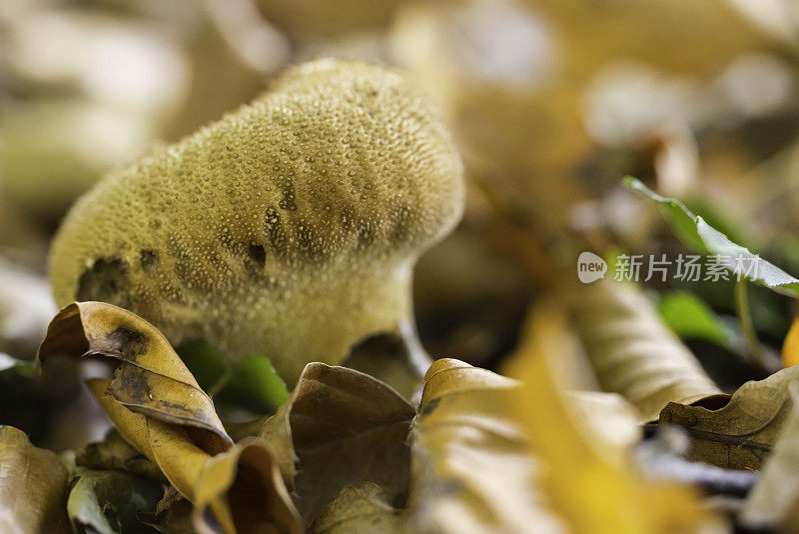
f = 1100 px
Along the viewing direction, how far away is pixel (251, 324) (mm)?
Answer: Maybe 134 mm.
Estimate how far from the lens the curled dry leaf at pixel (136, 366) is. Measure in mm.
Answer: It's about 124 mm away.
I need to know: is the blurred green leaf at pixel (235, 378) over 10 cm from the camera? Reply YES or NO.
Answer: YES
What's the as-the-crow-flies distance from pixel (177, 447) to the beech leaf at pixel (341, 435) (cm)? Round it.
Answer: Approximately 2 cm.
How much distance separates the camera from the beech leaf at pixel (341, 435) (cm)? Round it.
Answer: I'd estimate 13 cm.
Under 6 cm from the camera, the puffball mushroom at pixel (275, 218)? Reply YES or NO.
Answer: NO
